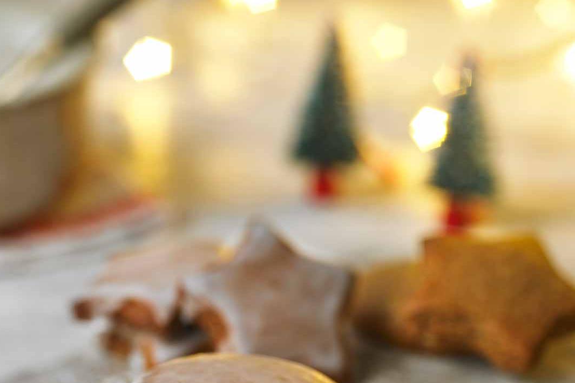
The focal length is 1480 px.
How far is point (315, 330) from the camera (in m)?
0.601
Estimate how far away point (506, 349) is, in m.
0.604
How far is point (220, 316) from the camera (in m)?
0.593
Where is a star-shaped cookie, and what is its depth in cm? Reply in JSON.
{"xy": [276, 305], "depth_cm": 60.0}
